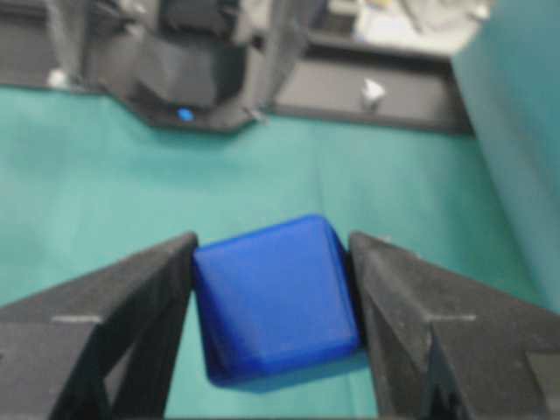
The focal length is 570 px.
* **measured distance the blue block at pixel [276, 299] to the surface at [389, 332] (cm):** 2.7
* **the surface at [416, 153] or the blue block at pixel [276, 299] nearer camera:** blue block at pixel [276, 299]
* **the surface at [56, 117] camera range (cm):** 54.1
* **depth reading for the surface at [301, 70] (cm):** 64.3
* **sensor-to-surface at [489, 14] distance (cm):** 63.3
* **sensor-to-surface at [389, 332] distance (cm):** 12.5
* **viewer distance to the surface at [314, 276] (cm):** 13.4
